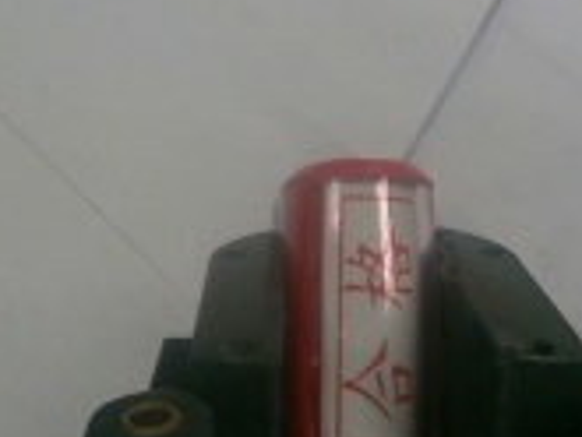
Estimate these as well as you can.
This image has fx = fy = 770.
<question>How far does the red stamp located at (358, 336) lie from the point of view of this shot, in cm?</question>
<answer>9.4 cm</answer>
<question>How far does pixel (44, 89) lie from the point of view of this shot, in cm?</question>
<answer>25.6 cm</answer>
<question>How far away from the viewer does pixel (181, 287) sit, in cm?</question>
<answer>22.6 cm</answer>
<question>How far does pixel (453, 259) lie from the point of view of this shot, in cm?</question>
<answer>9.7 cm</answer>
